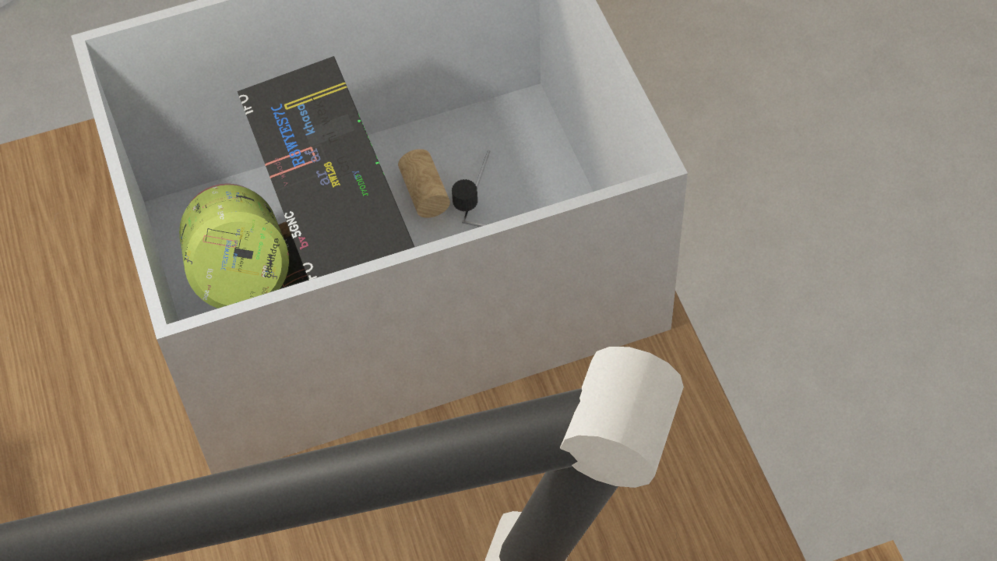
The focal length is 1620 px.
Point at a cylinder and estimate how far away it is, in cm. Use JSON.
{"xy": [424, 183], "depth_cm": 142.6}
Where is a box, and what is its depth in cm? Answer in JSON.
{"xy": [324, 169], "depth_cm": 124.0}
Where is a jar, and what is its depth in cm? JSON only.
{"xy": [232, 245], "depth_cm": 120.7}
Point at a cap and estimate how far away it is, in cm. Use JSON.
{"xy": [464, 195], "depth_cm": 143.0}
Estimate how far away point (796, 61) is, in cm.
242.1
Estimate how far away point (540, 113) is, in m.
1.504
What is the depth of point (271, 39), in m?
1.352
